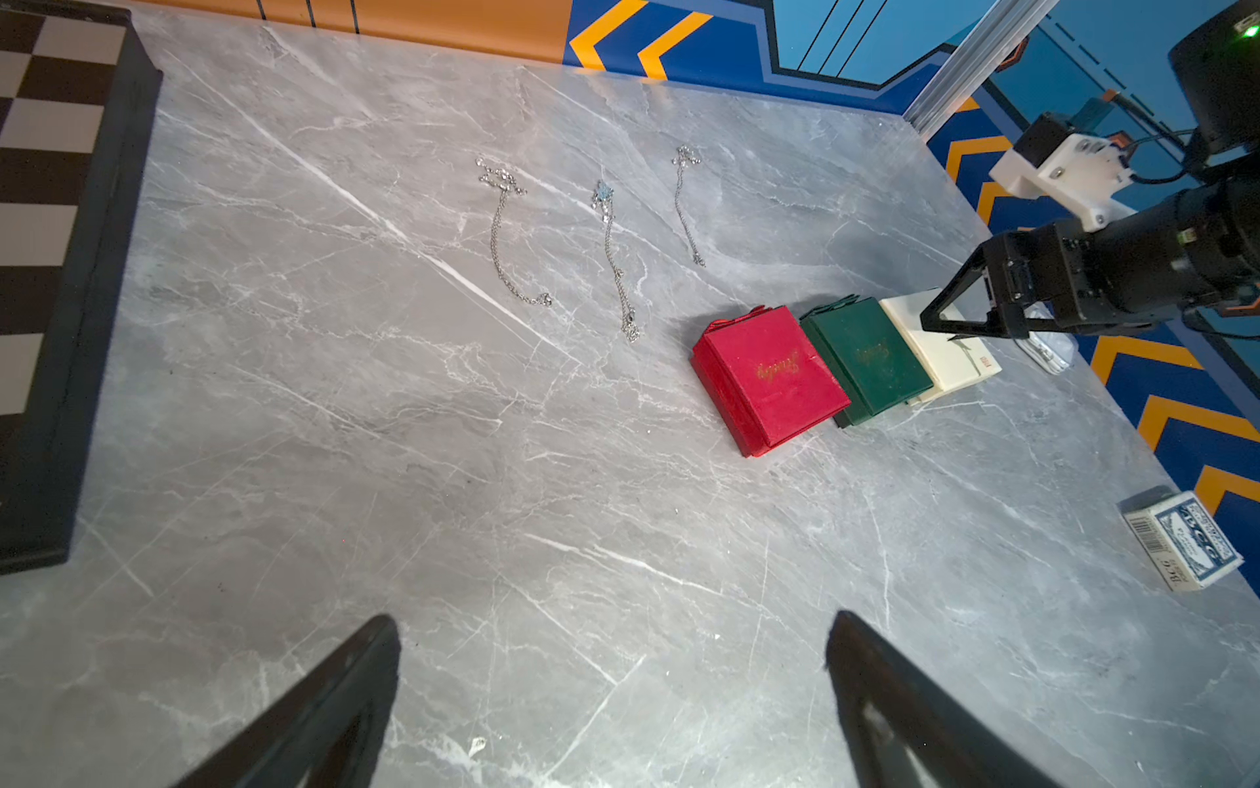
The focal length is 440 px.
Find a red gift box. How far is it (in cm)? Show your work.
Position in the image: (772, 387)
Edges: (735, 319), (800, 433)
Apparent size = √((800 − 735)² + (433 − 319)²) = 131 px
Actual size ≈ 8.8 cm
Distance from the camera = focal length × actual size / apparent size = 440 × 8.8 / 131 = 29.6 cm
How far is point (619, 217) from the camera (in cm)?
38.9
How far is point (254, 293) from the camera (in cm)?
26.5
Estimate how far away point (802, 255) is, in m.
0.44
